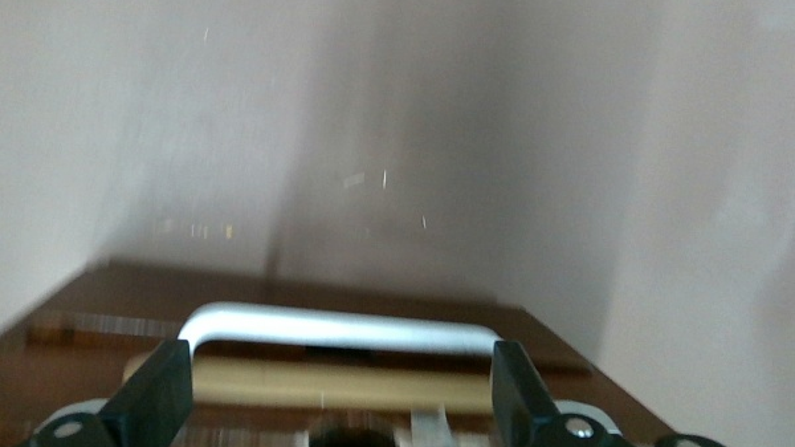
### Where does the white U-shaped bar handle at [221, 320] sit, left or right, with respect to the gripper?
left

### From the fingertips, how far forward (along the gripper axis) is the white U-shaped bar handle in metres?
approximately 0.072 m

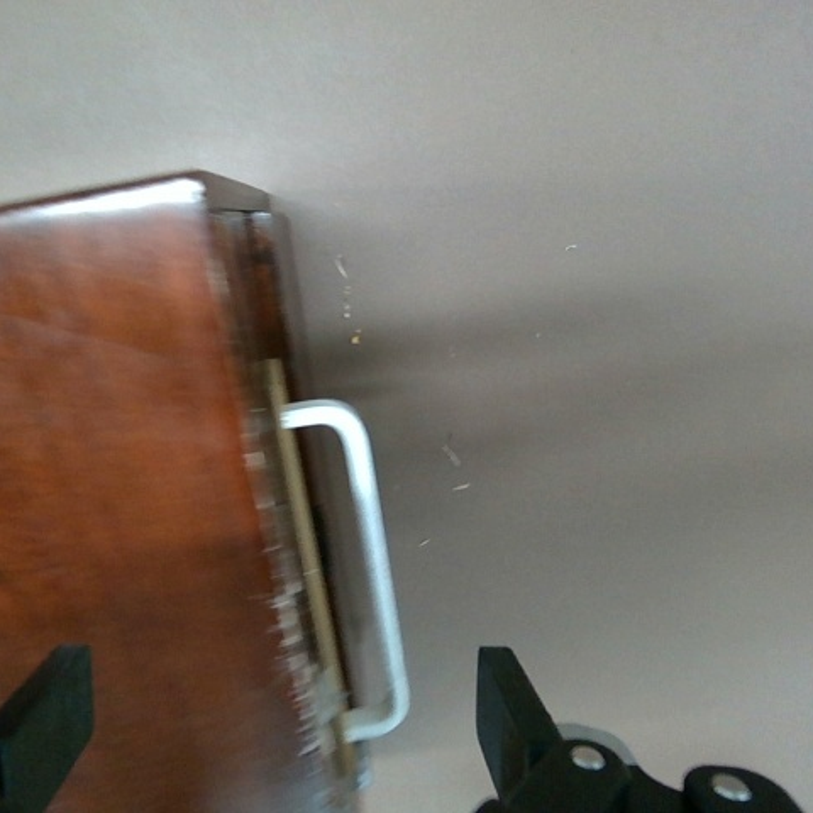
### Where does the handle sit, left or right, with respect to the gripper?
right

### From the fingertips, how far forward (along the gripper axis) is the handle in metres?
approximately 0.144 m

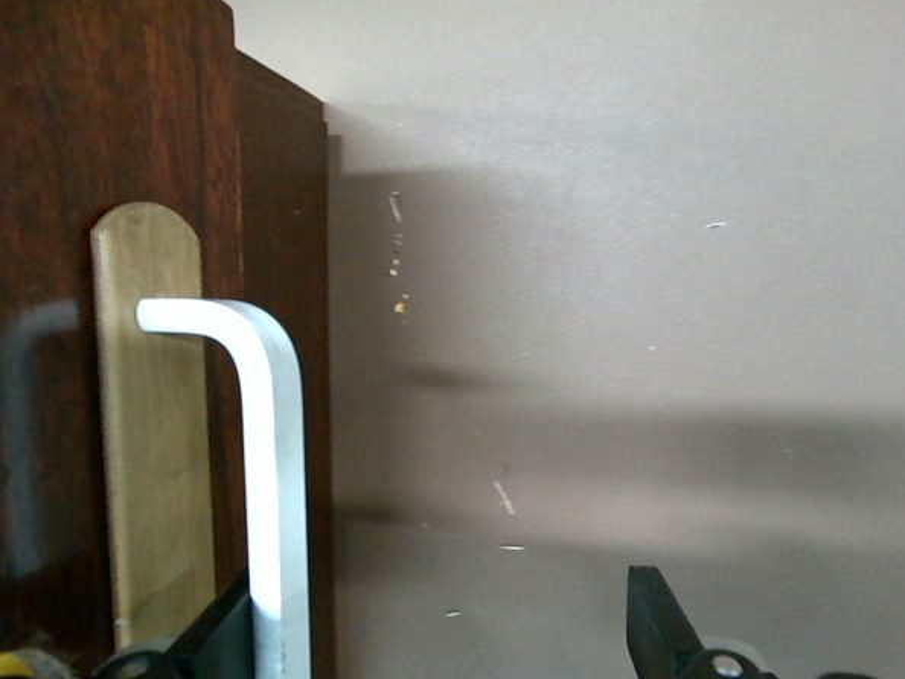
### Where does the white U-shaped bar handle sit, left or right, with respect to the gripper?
left

